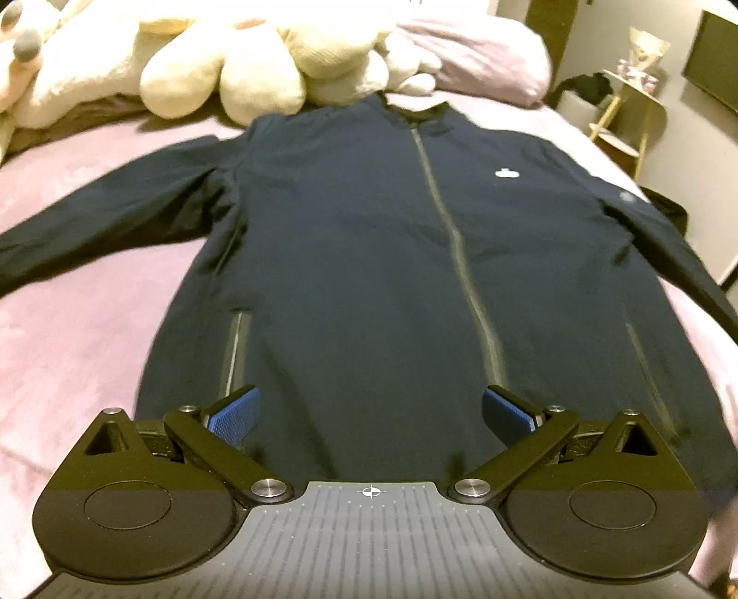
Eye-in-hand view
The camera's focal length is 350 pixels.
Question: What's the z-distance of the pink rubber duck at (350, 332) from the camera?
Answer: I don't see a pink rubber duck.

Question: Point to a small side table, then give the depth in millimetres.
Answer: (632, 106), 1478 millimetres

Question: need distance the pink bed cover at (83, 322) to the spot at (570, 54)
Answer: My estimate is 3429 millimetres.

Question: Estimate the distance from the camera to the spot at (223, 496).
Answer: 56 millimetres, roughly.

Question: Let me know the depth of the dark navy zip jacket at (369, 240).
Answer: The camera is 298 millimetres from the dark navy zip jacket at (369, 240).

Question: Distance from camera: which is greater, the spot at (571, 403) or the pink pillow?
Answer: Looks like the pink pillow.

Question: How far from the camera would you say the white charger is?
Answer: I'd need a view that shows the white charger, and this one doesn't.

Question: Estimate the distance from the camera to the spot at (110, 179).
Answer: About 336 millimetres from the camera.

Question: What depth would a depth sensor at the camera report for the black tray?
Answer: The camera can't see the black tray from here.

